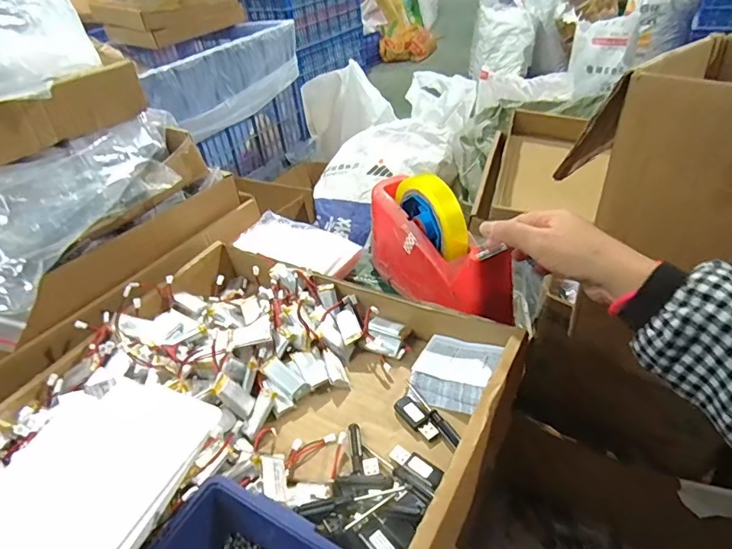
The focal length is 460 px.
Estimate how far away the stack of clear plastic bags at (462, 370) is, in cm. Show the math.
Opposite edges: (412, 365), (488, 381)
Physical span ≈ 7.0 cm
Span in pixels = √((488 − 412)² + (381 − 365)²) = 78 px
Depth = focal length × physical span / span in pixels = 460 × 7.0 / 78 = 41.3 cm
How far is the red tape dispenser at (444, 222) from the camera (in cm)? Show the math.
Opposite edges: (438, 176), (439, 306)
Physical span ≈ 13.3 cm
Span in pixels = √((439 − 438)² + (306 − 176)²) = 130 px
Depth = focal length × physical span / span in pixels = 460 × 13.3 / 130 = 47.1 cm
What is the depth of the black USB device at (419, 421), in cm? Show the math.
Opposite edges: (399, 398), (437, 438)
Physical span ≈ 4.7 cm
Span in pixels = √((437 − 399)² + (438 − 398)²) = 55 px
Depth = focal length × physical span / span in pixels = 460 × 4.7 / 55 = 39.3 cm
